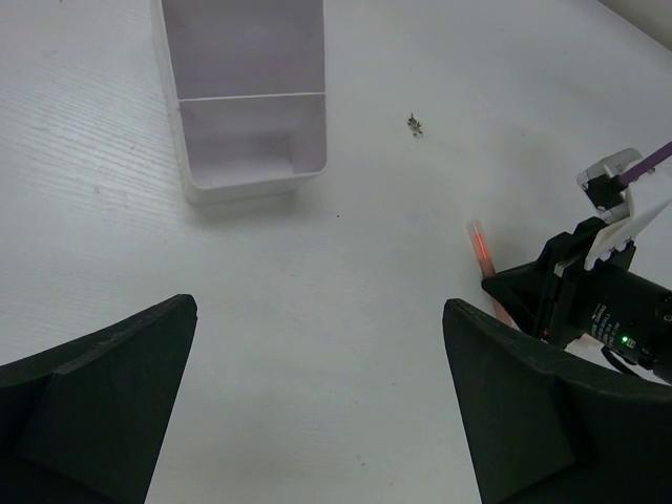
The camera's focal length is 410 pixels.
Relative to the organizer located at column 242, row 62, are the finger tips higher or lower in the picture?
In the picture, the finger tips appear lower than the organizer located at column 242, row 62.
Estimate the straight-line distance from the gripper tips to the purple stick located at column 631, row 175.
Around 23.5 cm, I'd say.
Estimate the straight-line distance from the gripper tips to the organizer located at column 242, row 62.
Around 22.8 cm, I'd say.
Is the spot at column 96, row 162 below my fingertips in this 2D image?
No.
